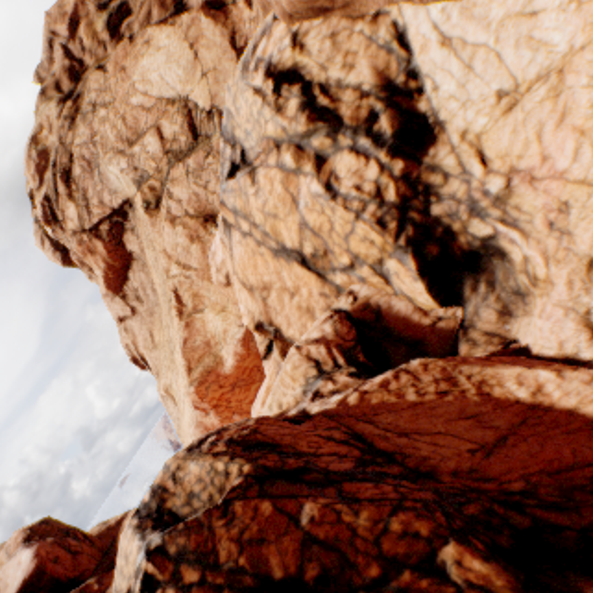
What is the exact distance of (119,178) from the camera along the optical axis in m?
31.3

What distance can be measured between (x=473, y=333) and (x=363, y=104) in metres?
5.90

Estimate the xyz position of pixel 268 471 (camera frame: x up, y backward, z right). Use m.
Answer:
(-2.70, -8.80, -0.45)

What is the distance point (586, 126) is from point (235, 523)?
8796 millimetres

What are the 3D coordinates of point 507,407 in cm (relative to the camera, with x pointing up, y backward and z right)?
(-185, -1004, 326)

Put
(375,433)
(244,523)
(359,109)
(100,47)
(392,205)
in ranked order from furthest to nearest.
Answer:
(100,47), (359,109), (392,205), (375,433), (244,523)

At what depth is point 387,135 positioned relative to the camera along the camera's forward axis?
14.3m

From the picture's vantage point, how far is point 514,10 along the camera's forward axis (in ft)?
42.0

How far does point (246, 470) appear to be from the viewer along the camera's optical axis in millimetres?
8824

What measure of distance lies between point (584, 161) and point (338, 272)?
234 inches

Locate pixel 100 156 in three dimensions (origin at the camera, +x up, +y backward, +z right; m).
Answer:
(7.39, -31.68, -10.66)

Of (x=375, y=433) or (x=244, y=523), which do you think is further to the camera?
(x=375, y=433)

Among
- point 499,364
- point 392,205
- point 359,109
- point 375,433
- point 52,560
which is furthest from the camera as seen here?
point 52,560

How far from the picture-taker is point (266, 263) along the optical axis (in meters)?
17.8

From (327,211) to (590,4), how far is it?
595 cm

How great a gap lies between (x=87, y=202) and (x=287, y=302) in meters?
19.7

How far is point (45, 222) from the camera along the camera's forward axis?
35.7 metres

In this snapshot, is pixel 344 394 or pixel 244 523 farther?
pixel 344 394

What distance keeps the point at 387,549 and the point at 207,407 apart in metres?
21.5

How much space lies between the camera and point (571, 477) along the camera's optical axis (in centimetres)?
833

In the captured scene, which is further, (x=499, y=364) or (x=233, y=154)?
(x=233, y=154)

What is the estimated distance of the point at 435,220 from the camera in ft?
44.9

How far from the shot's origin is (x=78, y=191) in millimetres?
33515
